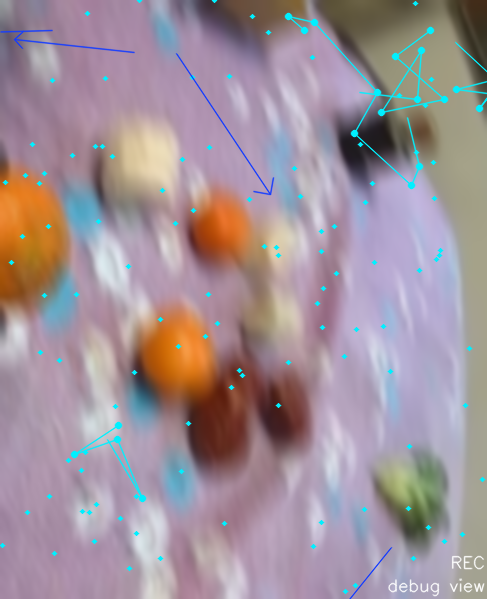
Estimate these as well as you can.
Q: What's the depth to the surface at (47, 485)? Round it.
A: 18 cm
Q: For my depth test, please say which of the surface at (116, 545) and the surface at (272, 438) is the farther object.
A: The surface at (272, 438)
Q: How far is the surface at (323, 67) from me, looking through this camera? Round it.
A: 49 cm
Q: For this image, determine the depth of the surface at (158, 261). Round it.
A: 26 cm
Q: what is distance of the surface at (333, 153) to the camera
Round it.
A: 48 cm
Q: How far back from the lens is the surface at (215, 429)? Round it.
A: 24 cm
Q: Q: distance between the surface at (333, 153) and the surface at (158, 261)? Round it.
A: 28 cm
